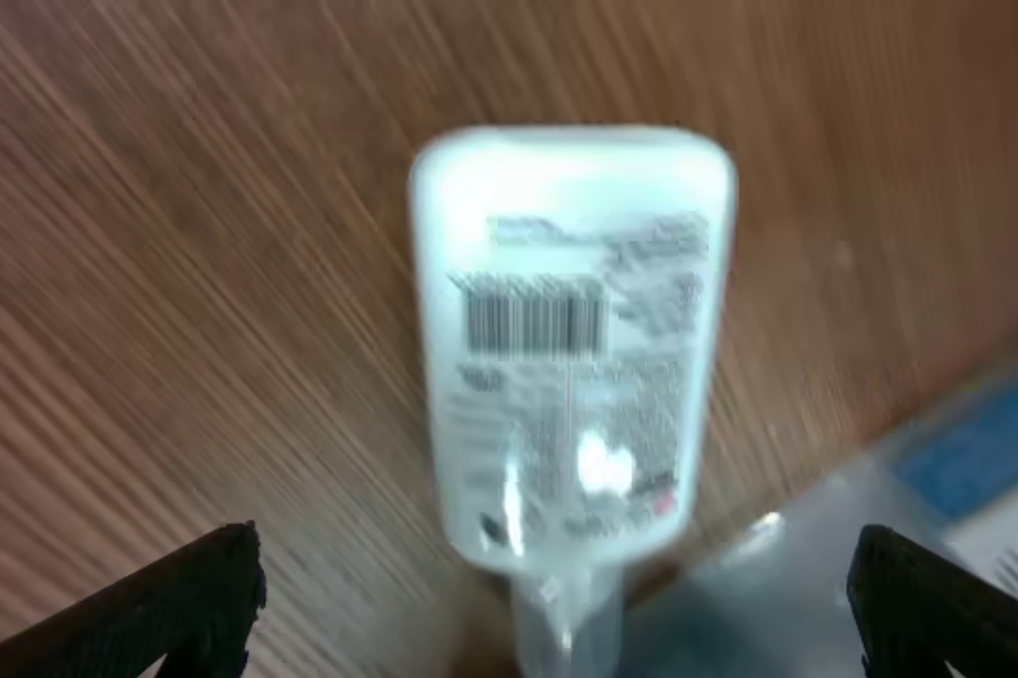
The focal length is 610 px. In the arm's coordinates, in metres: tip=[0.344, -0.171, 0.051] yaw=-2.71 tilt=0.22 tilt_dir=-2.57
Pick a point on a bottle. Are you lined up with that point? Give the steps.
Bottle: pixel (572, 217)
Where the gripper would land: (521, 442)
Gap right in the image ≈ 0.010 m
Gap up in the image ≈ 0.046 m
Image right, in the arm's axes = (cos(yaw), sin(yaw)) = (cos(-2.71), sin(-2.71)) = (-0.908, -0.418)
Image up, in the arm's axes = (-sin(yaw), cos(yaw)) = (0.418, -0.908)
Move = gap right * image right + gap up * image up = 0.010 * (-0.908, -0.418) + 0.046 * (0.418, -0.908) = (0.010, -0.046) m
Target = tip + move = (0.344, -0.171) + (0.010, -0.046) = (0.354, -0.217) m
Distance to move = sqrt(0.010^2 + (-0.046)^2) = 0.047 m
Lined up (within 0.02 m)? 0.047 >= 0.02, so no
